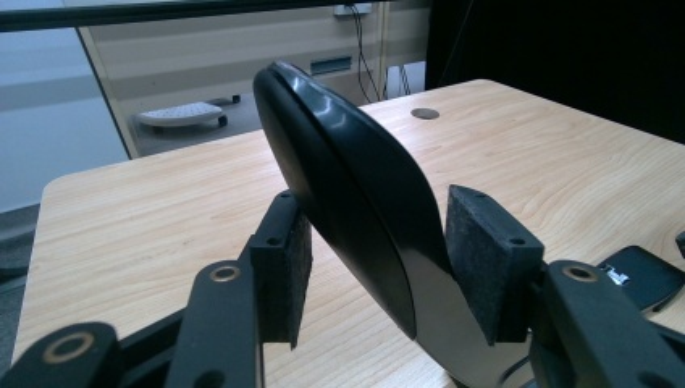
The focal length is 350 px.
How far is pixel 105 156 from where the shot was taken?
124.8cm

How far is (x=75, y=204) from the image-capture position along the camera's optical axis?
0.394m

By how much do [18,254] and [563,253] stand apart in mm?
1485

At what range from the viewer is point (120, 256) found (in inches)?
12.94

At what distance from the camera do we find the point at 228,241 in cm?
34.5

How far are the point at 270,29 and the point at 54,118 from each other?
0.810 metres

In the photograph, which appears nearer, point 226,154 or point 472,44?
point 226,154

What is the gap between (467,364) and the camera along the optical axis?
13.0cm

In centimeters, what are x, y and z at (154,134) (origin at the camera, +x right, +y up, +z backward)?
(-96.3, 29.9, -178.1)

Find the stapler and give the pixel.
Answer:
[356, 210]

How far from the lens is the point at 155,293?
29.5 centimetres

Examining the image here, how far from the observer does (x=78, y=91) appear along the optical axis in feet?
3.652

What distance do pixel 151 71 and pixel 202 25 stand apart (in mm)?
250

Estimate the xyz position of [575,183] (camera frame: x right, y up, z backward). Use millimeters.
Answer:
(288, 13, -430)

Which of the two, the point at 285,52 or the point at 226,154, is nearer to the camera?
the point at 226,154

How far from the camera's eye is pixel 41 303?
0.286 meters

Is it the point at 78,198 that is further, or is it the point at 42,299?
the point at 78,198

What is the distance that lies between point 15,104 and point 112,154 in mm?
289
